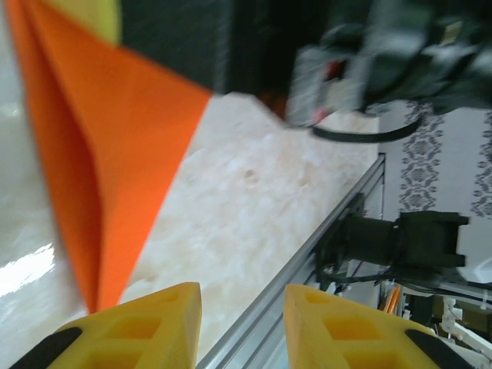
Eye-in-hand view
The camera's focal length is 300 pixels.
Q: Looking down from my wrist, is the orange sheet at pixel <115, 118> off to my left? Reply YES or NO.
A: YES
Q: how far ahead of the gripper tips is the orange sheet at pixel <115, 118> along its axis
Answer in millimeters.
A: 62 mm
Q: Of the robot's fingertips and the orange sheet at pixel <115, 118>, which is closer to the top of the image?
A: the orange sheet at pixel <115, 118>
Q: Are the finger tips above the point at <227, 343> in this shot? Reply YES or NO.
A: YES
